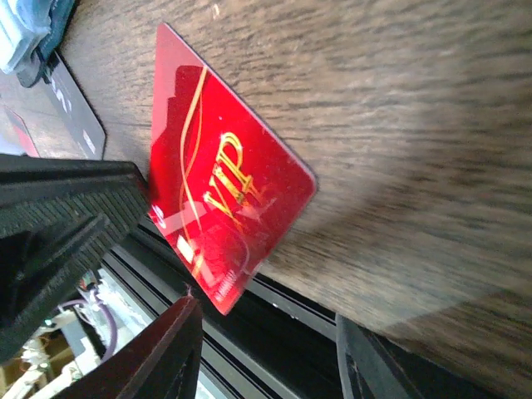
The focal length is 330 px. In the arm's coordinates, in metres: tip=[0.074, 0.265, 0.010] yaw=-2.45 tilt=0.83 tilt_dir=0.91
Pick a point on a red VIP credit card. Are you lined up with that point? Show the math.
Red VIP credit card: at (220, 191)
Going straight down, the gripper lands at: (270, 315)
Gap right in the picture ~ -0.019 m
Gap up in the picture ~ 0.035 m
Picture right, in the arm's axes = (cos(yaw), sin(yaw)) = (cos(-2.45), sin(-2.45)) = (-0.770, -0.638)
Picture up, in the arm's axes = (-sin(yaw), cos(yaw)) = (0.638, -0.770)
Move = gap right * picture right + gap up * picture up = -0.019 * (-0.770, -0.638) + 0.035 * (0.638, -0.770) = (0.037, -0.015) m
New position = tip + move = (0.074, 0.265) + (0.037, -0.015) = (0.111, 0.250) m
Distance to move = sqrt(0.037**2 + (-0.015)**2) = 0.040 m
Lined up (within 0.02 m)? 0.040 >= 0.02, so no
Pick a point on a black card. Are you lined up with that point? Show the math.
Black card: at (77, 109)
Going straight down, the gripper lands at: (270, 315)
Gap right in the picture ~ -0.125 m
Gap up in the picture ~ 0.033 m
Picture right, in the arm's axes = (cos(yaw), sin(yaw)) = (cos(-2.45), sin(-2.45)) = (-0.770, -0.638)
Picture up, in the arm's axes = (-sin(yaw), cos(yaw)) = (0.638, -0.770)
Move = gap right * picture right + gap up * picture up = -0.125 * (-0.770, -0.638) + 0.033 * (0.638, -0.770) = (0.117, 0.054) m
New position = tip + move = (0.074, 0.265) + (0.117, 0.054) = (0.191, 0.319) m
Distance to move = sqrt(0.117**2 + 0.054**2) = 0.129 m
Lined up (within 0.02 m)? 0.129 >= 0.02, so no
